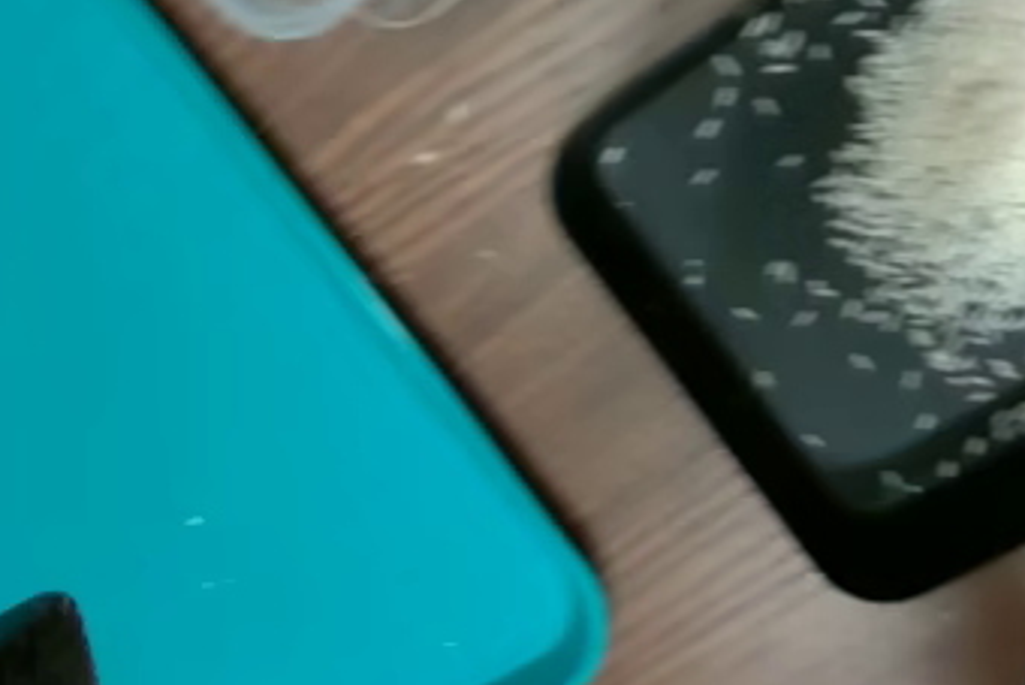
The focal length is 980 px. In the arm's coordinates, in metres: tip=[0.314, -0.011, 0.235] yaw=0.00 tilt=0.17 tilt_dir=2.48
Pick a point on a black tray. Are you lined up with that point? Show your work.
Black tray: at (794, 387)
Going straight down, the gripper lands at: (656, 164)
Offset right in the picture ≈ 0.050 m
Offset up in the picture ≈ -0.076 m
Picture right, in the arm's axes = (cos(yaw), sin(yaw)) = (cos(0.00), sin(0.00)) = (1.000, 0.000)
Picture up, in the arm's axes = (-sin(yaw), cos(yaw)) = (0.000, 1.000)
Move = offset right × picture right + offset up × picture up = 0.050 × (1.000, 0.000) + (-0.076) × (0.000, 1.000) = (0.050, -0.076) m
Target = tip + move = (0.314, -0.011) + (0.050, -0.076) = (0.364, -0.087) m
Length of the move = √(0.050² + (-0.076)²) = 0.091 m
Lined up (within 0.02 m)? 0.091 ≥ 0.02, so no
